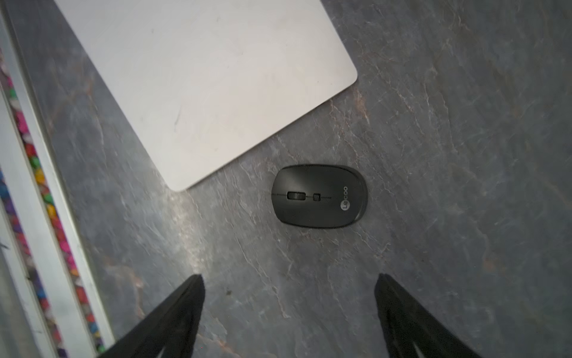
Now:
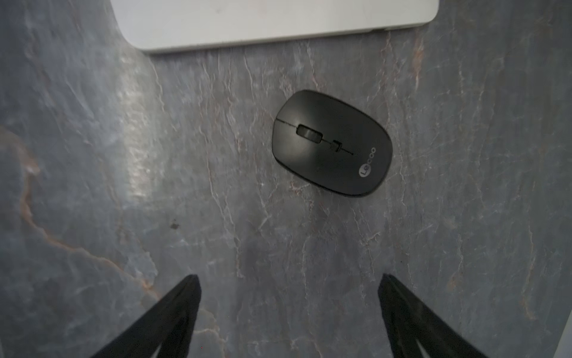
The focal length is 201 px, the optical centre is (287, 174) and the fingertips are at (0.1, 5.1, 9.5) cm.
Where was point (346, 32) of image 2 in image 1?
[299, 117]
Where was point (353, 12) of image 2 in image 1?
[298, 105]
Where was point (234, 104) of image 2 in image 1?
[242, 194]
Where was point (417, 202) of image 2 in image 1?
[412, 204]
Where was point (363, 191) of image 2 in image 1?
[351, 219]
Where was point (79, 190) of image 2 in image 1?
[166, 288]
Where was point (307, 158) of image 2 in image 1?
[301, 212]
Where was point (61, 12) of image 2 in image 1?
[136, 188]
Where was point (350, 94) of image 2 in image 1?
[319, 151]
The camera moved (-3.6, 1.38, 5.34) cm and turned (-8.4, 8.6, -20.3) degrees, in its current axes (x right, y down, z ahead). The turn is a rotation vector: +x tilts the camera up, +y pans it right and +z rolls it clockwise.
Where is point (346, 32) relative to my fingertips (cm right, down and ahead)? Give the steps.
Match in image 1: (299, 117)
Lens distortion: small
Without the rotation = (299, 117) rotated by (8.4, -8.6, 20.3) degrees = (295, 87)
Disparity in y = 87 − 32 = 55 px
Pixels from centre = 87 − 174 = -87 px
Depth = (focal length × move down − pixels from centre × move ahead) ÷ disparity = (201 × 1.38 − (-87) × 5.34) ÷ 55 = (277.38 − (-464.58)) ÷ 55 = 741.96 ÷ 55 = 13.5 cm
Right of the camera ≈ 4.0 cm
Down from the camera ≈ -8.9 cm
From the fingertips = (right, down, depth) − fingertips = (4.0, -8.9, 13.5) − (0.1, 5.1, 9.5) = (3.9, -14.0, 4.0) cm
Between the fingers? no
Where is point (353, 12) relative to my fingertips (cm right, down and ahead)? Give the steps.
Match in image 1: (298, 105)
Lens distortion: small
Without the rotation = (298, 105) rotated by (8.4, -8.6, 20.3) degrees = (298, 75)
Disparity in y = 75 − 12 = 63 px
Pixels from centre = 75 − 174 = -99 px
Depth = (focal length × move down − pixels from centre × move ahead) ÷ disparity = (201 × 1.38 − (-99) × 5.34) ÷ 63 = (277.38 − (-528.66)) ÷ 63 = 806.04 ÷ 63 = 12.8 cm
Right of the camera ≈ 4.2 cm
Down from the camera ≈ -9.6 cm
From the fingertips = (right, down, depth) − fingertips = (4.2, -9.6, 12.8) − (0.1, 5.1, 9.5) = (4.1, -14.7, 3.3) cm
Between the fingers? no
